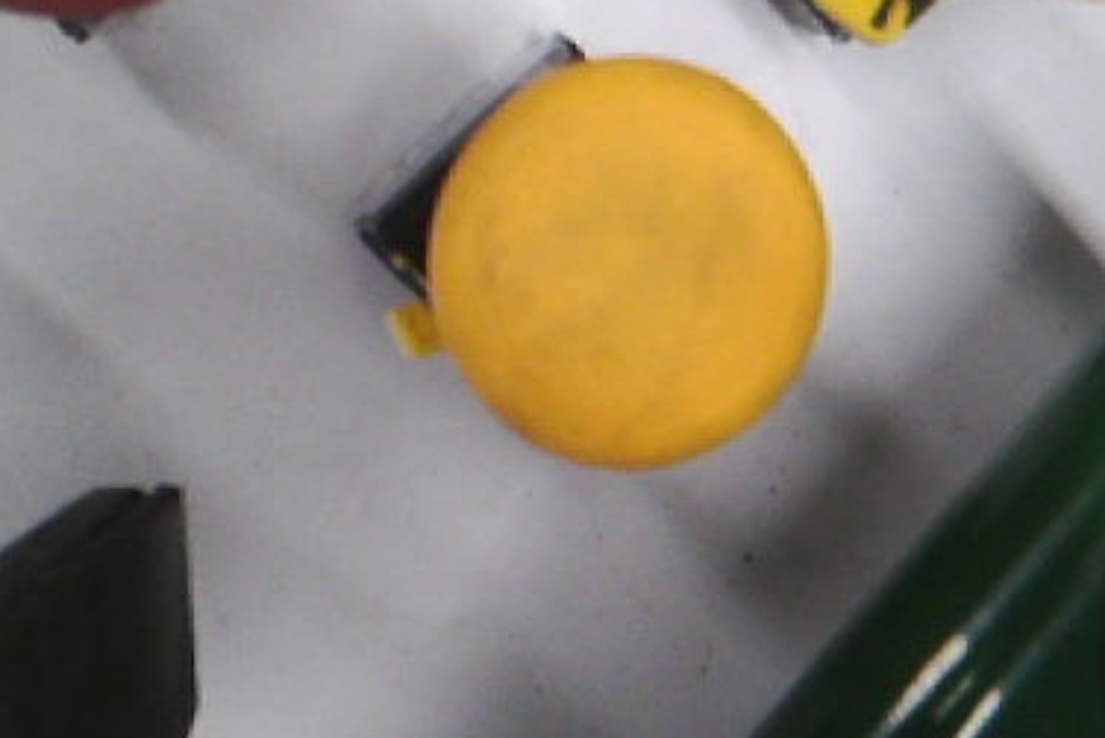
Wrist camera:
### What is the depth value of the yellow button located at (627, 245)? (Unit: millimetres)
133 millimetres

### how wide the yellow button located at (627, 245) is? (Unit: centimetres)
3.7 centimetres

